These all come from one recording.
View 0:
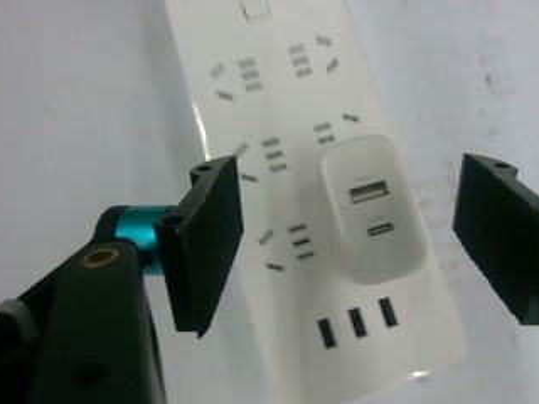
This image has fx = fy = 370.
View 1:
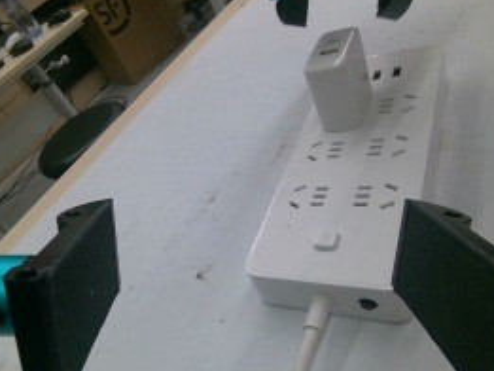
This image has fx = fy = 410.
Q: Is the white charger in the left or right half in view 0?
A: right
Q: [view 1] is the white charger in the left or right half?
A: right
